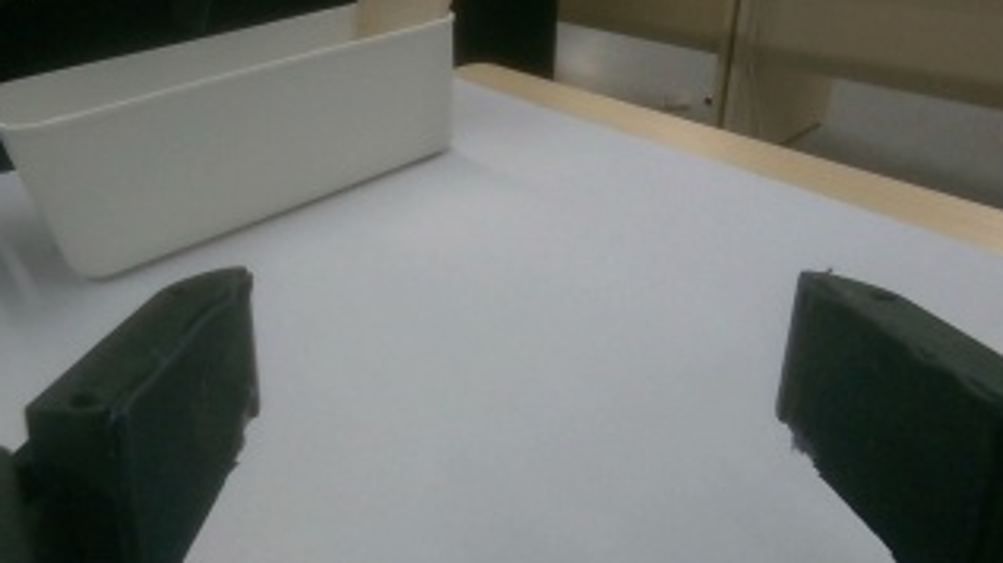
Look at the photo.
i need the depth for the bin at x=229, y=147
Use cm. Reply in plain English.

Maybe 39.2 cm.

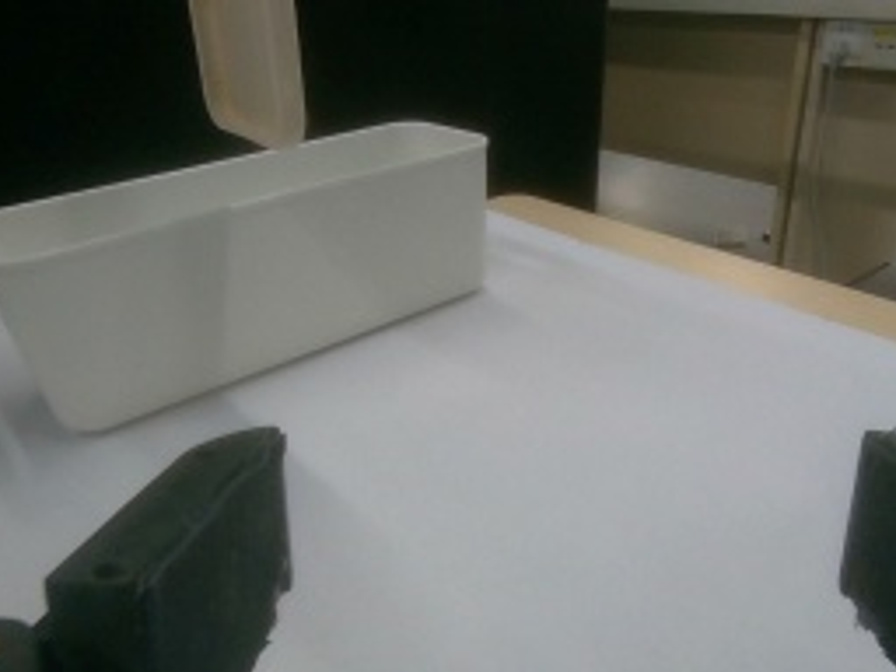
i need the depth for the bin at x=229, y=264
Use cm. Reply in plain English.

Maybe 38.2 cm.

